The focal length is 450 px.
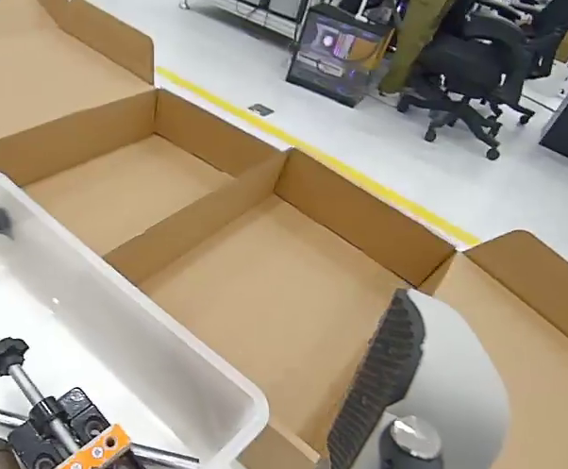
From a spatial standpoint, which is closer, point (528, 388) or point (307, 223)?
point (528, 388)

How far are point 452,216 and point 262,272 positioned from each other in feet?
6.813

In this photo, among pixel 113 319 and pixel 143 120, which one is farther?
pixel 143 120

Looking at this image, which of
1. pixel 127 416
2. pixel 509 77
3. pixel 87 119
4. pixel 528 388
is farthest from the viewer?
pixel 509 77

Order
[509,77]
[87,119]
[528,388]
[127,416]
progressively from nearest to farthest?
1. [127,416]
2. [528,388]
3. [87,119]
4. [509,77]

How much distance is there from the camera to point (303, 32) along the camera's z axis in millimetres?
3066

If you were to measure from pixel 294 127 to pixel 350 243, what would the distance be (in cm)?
209.7

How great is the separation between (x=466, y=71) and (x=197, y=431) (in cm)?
318.4

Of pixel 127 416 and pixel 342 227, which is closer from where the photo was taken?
pixel 127 416

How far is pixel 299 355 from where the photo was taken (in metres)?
0.426

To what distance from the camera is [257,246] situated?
530 mm

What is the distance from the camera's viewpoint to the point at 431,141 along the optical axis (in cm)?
300.1

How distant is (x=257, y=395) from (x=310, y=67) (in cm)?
306.0

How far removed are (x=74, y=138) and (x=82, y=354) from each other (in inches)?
11.81

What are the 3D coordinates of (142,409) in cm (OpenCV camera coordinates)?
(-10.9, 13.7, 32.5)

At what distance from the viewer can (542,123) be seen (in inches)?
146.81

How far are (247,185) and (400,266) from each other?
0.206 metres

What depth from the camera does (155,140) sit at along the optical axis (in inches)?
25.43

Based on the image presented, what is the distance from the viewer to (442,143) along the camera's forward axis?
3003mm

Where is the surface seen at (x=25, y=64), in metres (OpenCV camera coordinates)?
(-0.338, -0.228, 0.569)

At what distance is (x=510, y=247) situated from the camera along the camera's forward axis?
0.506 meters

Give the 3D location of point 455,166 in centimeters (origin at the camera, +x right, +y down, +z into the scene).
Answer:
(93.1, -36.1, 282.6)

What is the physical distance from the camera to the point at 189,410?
317 mm
